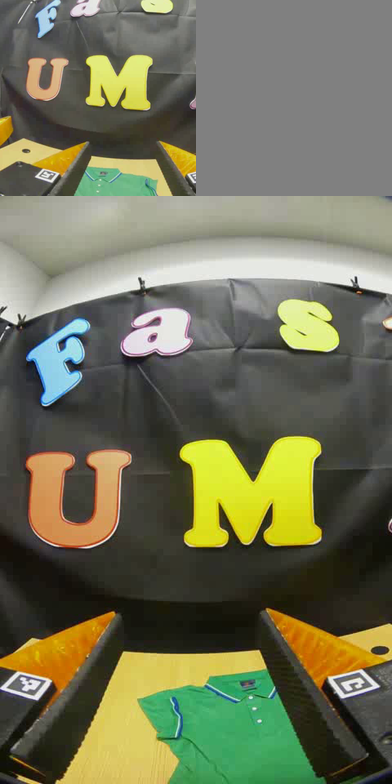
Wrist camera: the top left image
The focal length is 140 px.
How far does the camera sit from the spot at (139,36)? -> 0.638 metres
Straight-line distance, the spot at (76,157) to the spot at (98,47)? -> 0.713 metres
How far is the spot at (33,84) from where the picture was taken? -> 0.821 metres
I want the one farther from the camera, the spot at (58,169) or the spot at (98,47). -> the spot at (98,47)
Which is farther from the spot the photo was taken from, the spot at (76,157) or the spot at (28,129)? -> the spot at (28,129)
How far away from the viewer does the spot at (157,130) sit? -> 0.666 metres
